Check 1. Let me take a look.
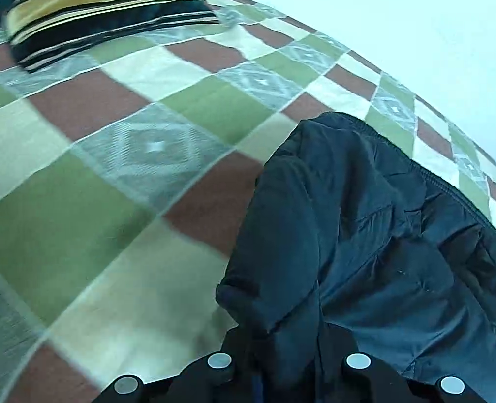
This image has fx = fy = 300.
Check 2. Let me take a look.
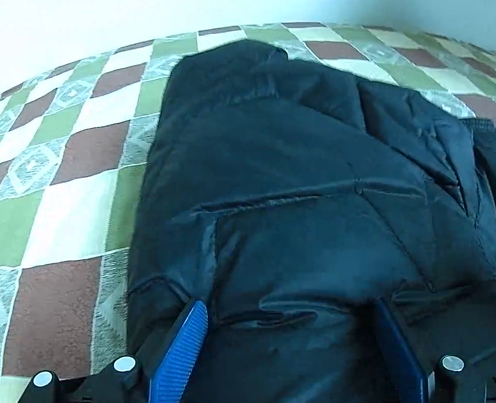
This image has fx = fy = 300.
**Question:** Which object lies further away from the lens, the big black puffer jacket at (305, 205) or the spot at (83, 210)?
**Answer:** The spot at (83, 210)

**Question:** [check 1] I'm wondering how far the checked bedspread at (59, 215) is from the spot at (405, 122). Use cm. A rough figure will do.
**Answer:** 58 cm

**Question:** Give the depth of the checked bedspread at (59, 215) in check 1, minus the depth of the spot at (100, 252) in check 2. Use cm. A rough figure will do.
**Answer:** -6 cm

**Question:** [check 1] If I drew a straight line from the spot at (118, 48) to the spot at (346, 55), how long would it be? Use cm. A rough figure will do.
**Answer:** 56 cm

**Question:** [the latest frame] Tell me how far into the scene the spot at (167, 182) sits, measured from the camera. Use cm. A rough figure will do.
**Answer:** 14 cm

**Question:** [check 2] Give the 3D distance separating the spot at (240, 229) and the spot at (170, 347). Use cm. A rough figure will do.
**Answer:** 5 cm

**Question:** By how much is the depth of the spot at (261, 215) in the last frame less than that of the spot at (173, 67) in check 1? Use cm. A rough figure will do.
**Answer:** 22 cm

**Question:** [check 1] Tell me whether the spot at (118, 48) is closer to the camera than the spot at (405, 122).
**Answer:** Yes

